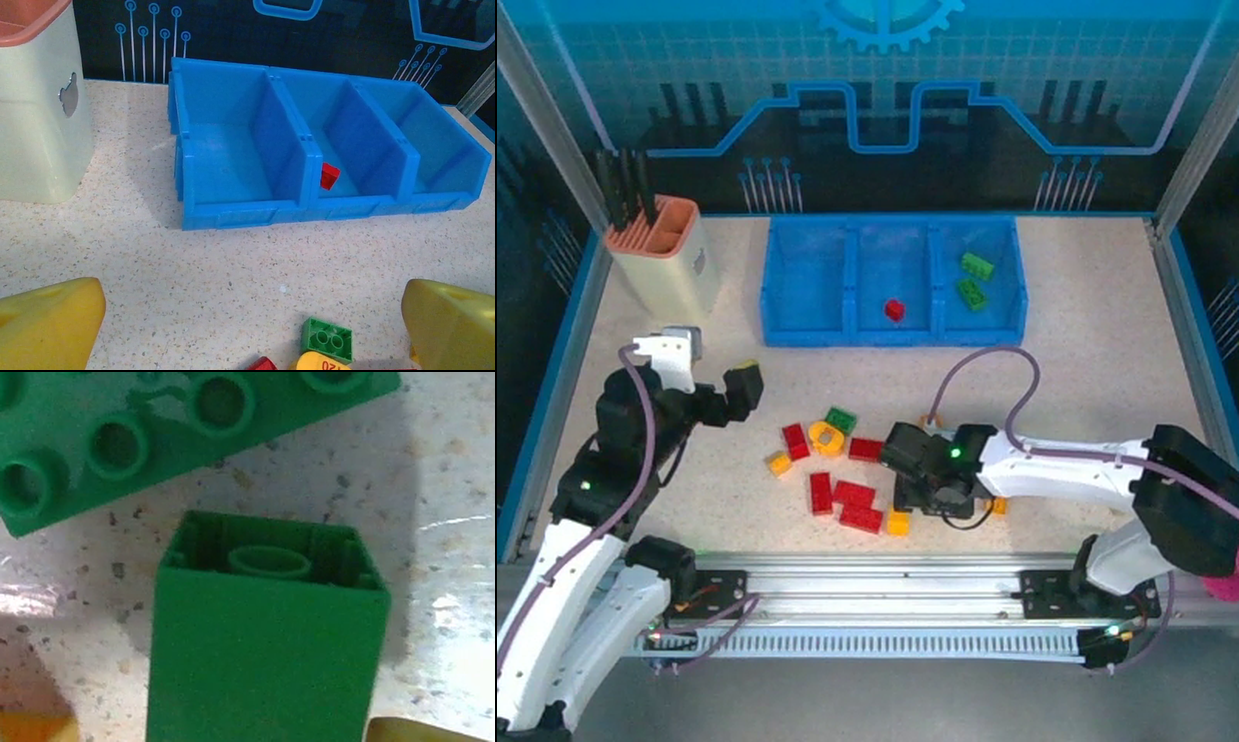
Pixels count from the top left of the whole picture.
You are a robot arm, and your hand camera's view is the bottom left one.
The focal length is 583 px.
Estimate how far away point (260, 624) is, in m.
0.08
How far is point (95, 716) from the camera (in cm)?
12.4
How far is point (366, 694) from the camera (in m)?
0.08
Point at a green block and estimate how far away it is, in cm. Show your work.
Location: (269, 663)
Opposite edges: (152, 649), (373, 683)
Size in pixels = √((373 - 152)² + (683 - 649)²) = 224 px
Physical size ≈ 3.1 cm
Depth = focal length × physical size / size in pixels = 583 × 3.1 / 224 = 8.1 cm
